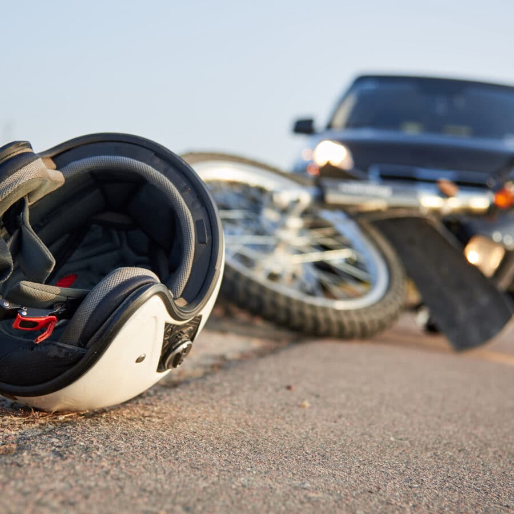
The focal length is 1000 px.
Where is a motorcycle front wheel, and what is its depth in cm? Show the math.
Location: (300, 254)
Edges: (183, 158), (389, 324)
Apparent size = sqrt((389 - 183)^2 + (324 - 158)^2) = 265 px
Physical size: about 50.4 cm
Depth = focal length * physical size / apparent size = 1000 * 50.4 / 265 = 190.2 cm
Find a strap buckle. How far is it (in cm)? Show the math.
Location: (35, 324)
Edges: (14, 319), (53, 328)
Apparent size = sqrt((53 - 14)^2 + (328 - 319)^2) = 40 px
Physical size: about 4.6 cm
Depth = focal length * physical size / apparent size = 1000 * 4.6 / 40 = 115.0 cm
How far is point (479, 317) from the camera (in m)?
1.876
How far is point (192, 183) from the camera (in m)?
1.270
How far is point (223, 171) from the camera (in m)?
1.804
